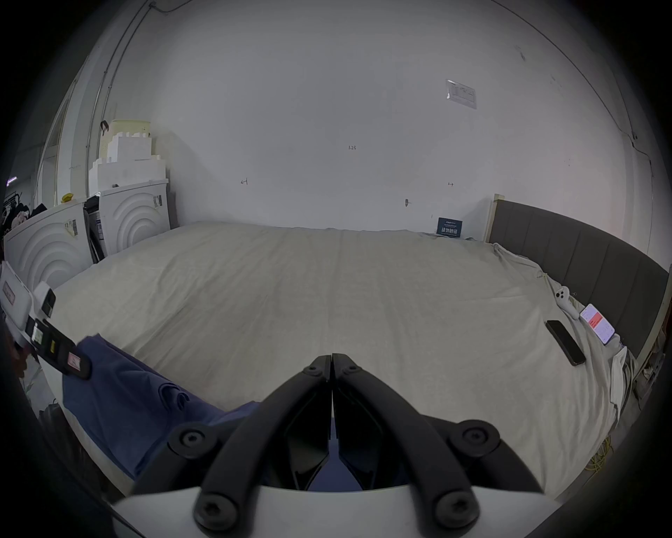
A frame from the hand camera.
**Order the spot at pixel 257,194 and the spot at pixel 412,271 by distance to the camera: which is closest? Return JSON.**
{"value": "spot at pixel 412,271"}

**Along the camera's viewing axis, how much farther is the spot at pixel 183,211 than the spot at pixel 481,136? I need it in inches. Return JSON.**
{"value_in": 11.4}

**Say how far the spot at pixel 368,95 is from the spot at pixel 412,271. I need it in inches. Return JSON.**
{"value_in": 39.8}

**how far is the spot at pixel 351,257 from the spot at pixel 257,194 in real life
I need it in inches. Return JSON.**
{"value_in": 31.2}

